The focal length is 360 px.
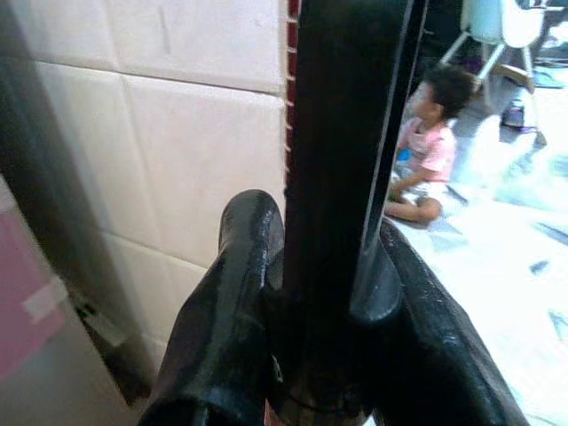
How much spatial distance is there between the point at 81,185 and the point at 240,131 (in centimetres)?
31.7

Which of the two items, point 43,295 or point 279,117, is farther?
point 43,295

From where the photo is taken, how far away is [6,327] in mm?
398

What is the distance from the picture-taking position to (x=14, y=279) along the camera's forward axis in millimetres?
392

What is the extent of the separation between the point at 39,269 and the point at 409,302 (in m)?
0.474

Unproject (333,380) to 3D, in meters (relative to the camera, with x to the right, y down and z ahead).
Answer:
(0.008, 0.029, 0.062)

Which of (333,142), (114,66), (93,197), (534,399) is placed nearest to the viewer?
(333,142)

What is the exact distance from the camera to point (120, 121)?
1.369 ft

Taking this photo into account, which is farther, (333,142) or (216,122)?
(216,122)

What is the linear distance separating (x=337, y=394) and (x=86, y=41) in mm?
439

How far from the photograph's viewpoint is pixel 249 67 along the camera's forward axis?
307 millimetres

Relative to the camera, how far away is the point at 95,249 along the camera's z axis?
1.994 feet

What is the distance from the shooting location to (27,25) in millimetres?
406

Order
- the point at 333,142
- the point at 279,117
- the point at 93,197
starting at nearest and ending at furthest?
the point at 333,142 < the point at 279,117 < the point at 93,197

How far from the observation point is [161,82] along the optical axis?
0.360 meters

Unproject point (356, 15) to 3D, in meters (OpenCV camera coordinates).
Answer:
(0.010, -0.030, 0.054)

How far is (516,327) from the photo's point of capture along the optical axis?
3.076 feet

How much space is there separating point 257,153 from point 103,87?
203 mm

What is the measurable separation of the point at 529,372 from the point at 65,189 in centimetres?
105.2

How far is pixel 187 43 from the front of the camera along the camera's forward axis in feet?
1.059

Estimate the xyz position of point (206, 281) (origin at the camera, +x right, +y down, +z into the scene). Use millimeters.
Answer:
(-15, 13, 66)

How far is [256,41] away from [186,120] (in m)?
0.118
